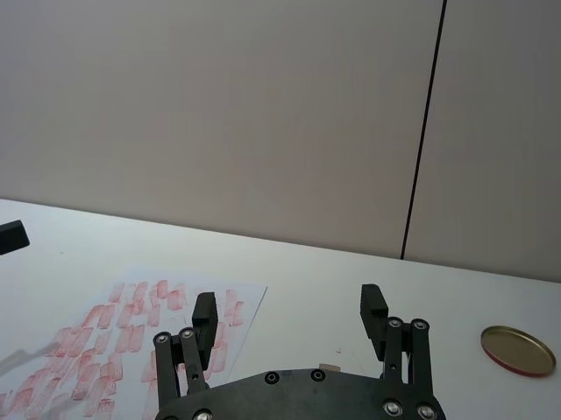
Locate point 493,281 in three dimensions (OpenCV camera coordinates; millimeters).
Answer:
(305, 101, 485)

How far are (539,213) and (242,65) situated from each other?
0.453 m

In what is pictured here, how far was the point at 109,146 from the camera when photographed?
60.3 cm

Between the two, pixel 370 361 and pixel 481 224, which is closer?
pixel 370 361

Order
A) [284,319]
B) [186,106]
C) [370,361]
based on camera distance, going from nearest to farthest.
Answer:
[370,361] < [284,319] < [186,106]

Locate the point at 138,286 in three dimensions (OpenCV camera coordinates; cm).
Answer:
(-19.2, 10.5, 47.0)

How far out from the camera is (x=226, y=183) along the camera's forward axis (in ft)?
1.875

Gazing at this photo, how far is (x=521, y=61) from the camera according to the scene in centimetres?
39.6

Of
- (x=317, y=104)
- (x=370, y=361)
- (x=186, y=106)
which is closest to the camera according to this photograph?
(x=370, y=361)

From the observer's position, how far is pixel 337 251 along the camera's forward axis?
557 mm

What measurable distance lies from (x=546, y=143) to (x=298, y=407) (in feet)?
1.588

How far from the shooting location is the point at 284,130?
1.670ft

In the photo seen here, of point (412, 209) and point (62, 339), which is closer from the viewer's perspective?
point (62, 339)

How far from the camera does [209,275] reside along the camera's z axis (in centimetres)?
49.4

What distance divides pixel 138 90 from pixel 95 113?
9.8 centimetres

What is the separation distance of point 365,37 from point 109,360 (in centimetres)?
47.8

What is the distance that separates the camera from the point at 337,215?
54.2 cm

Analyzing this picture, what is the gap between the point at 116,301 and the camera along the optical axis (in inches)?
17.40

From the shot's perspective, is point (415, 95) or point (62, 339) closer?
point (62, 339)

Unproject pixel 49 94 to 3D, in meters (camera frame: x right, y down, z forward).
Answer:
(-0.394, -0.201, 0.589)

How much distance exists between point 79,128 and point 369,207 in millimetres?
515

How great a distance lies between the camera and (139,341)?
38.3 centimetres

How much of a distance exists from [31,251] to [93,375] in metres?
0.293
